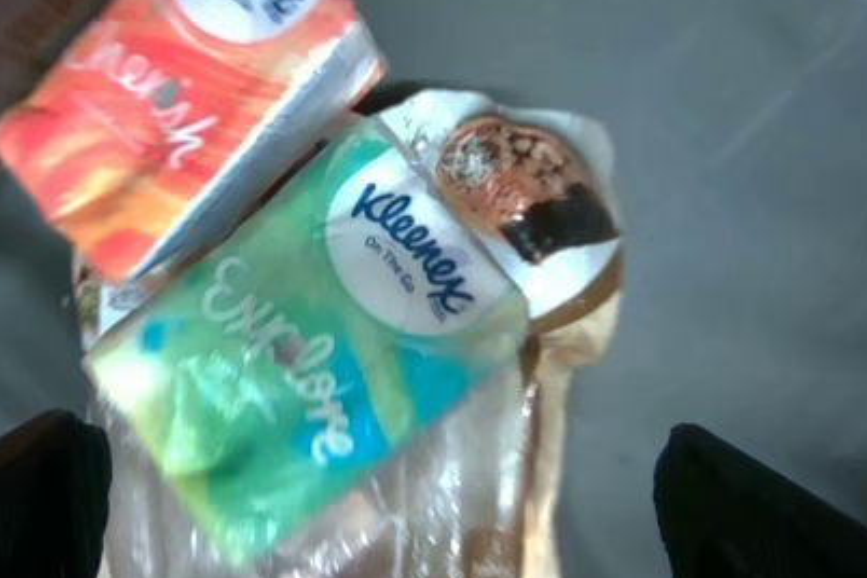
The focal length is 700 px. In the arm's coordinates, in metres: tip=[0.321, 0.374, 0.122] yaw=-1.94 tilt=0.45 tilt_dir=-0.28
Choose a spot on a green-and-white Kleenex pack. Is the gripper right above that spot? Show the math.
Green-and-white Kleenex pack: pixel (322, 335)
Spot straight below the gripper: (382, 386)
Gap right in the picture ~ -0.011 m
Gap up in the picture ~ 0.010 m
Picture right, in the arm's axes = (cos(yaw), sin(yaw)) = (cos(-1.94), sin(-1.94)) = (-0.361, -0.933)
Picture up, in the arm's axes = (-sin(yaw), cos(yaw)) = (0.933, -0.361)
Move = gap right * picture right + gap up * picture up = -0.011 * (-0.361, -0.933) + 0.010 * (0.933, -0.361) = (0.013, 0.007) m
New position = tip + move = (0.321, 0.374) + (0.013, 0.007) = (0.334, 0.381) m
Length of the move = sqrt(0.013**2 + 0.007**2) = 0.015 m
Lined up (within 0.02 m)? 0.015 < 0.02, so yes
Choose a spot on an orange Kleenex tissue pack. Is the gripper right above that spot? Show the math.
Orange Kleenex tissue pack: pixel (227, 54)
Spot straight below the gripper: (382, 386)
Gap right in the picture ~ -0.035 m
Gap up in the picture ~ 0.065 m
Picture right, in the arm's axes = (cos(yaw), sin(yaw)) = (cos(-1.94), sin(-1.94)) = (-0.361, -0.933)
Picture up, in the arm's axes = (-sin(yaw), cos(yaw)) = (0.933, -0.361)
Move = gap right * picture right + gap up * picture up = -0.035 * (-0.361, -0.933) + 0.065 * (0.933, -0.361) = (0.073, 0.009) m
New position = tip + move = (0.321, 0.374) + (0.073, 0.009) = (0.394, 0.383) m
Length of the move = sqrt(0.073**2 + 0.009**2) = 0.074 m
Lined up (within 0.02 m)? 0.074 >= 0.02, so no
